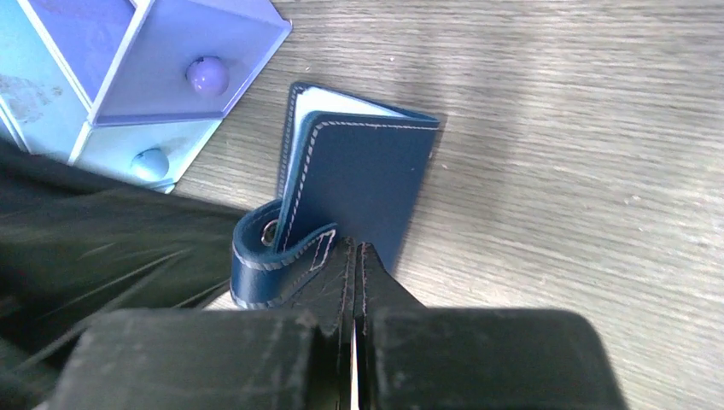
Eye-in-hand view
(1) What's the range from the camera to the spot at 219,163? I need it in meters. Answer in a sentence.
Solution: The depth of the spot at 219,163 is 0.242 meters.
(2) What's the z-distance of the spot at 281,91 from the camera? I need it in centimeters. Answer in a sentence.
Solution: In this image, the depth of the spot at 281,91 is roughly 20.4 centimeters.
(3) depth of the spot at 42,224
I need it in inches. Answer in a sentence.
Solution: Looking through the camera, the spot at 42,224 is about 3.6 inches away.
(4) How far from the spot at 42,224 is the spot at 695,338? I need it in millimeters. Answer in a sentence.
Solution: In the real scene, the spot at 695,338 and the spot at 42,224 are separated by 216 millimeters, point to point.
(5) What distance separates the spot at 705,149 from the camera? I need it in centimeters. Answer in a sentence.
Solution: The spot at 705,149 is at a depth of 12.4 centimeters.
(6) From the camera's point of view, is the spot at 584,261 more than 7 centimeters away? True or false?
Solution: true
